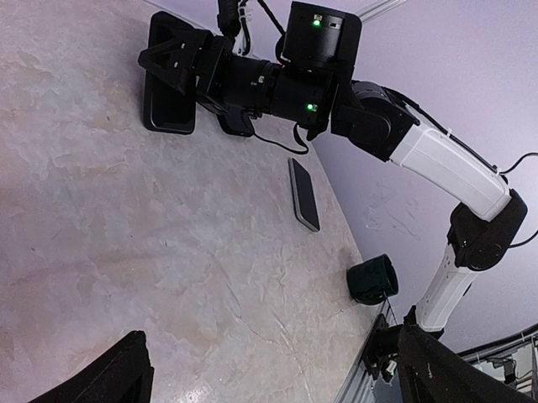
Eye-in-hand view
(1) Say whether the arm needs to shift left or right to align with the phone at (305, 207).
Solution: right
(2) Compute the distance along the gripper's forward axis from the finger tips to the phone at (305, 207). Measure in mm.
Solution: 414
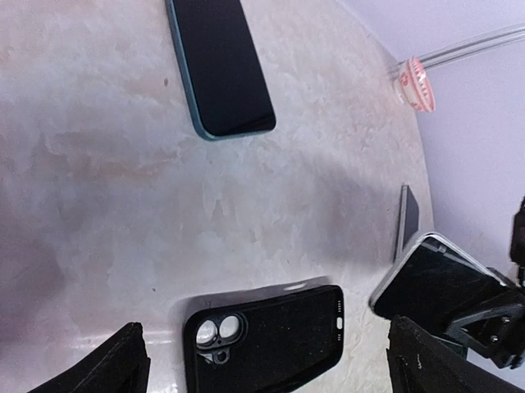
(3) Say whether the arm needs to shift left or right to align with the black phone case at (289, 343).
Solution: right
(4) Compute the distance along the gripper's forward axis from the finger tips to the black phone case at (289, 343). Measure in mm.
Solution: 66
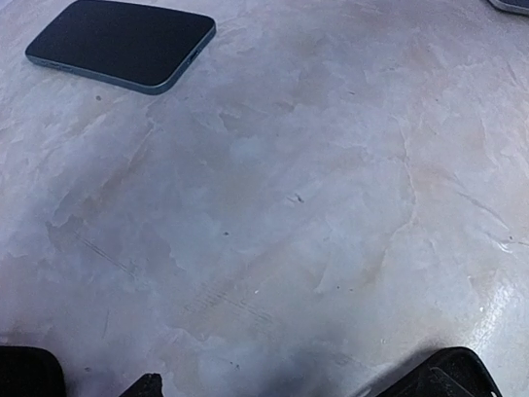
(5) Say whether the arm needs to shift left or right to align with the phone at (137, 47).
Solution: left
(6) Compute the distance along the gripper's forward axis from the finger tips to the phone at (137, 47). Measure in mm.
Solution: 154
